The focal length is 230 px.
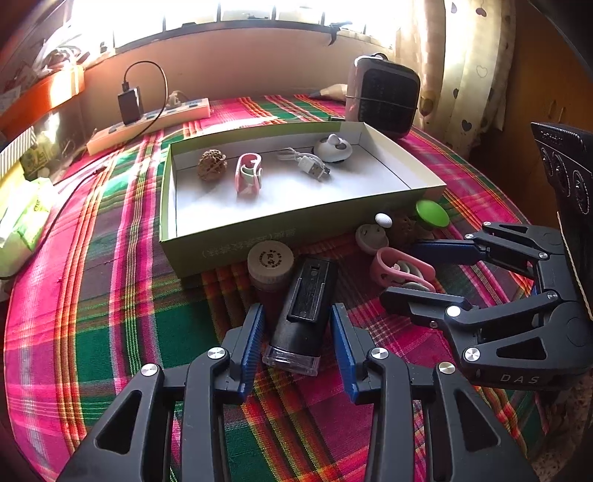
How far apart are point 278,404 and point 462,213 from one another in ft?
0.883

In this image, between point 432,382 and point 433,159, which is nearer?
point 432,382

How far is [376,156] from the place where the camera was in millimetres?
260

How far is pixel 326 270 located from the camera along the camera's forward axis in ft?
0.415

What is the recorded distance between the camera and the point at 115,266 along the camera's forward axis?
0.446 ft

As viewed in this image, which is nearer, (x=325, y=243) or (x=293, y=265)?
(x=293, y=265)

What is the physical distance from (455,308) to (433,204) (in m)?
0.106

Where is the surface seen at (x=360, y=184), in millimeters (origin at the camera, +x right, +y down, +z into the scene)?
(65, -69, 220)

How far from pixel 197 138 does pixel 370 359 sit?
0.775 feet

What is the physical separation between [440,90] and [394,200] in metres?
0.511

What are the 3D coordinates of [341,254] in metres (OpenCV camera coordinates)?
(0.032, 0.002, 0.161)

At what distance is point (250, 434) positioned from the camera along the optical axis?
85 millimetres

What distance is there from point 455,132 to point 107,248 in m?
1.079

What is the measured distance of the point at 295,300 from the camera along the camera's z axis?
113 millimetres

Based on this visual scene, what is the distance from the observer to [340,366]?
8.9 centimetres

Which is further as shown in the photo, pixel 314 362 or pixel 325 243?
pixel 325 243

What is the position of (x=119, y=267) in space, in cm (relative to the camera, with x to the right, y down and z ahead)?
(-13.6, 1.2, 13.6)

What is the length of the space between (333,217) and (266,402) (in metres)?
0.117

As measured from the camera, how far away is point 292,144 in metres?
0.247

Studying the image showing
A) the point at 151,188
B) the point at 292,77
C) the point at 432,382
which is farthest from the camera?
the point at 292,77

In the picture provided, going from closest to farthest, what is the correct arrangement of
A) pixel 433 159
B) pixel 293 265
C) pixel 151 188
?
1. pixel 293 265
2. pixel 151 188
3. pixel 433 159

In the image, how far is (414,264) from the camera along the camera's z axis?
0.143 meters

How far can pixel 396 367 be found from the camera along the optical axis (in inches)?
2.66
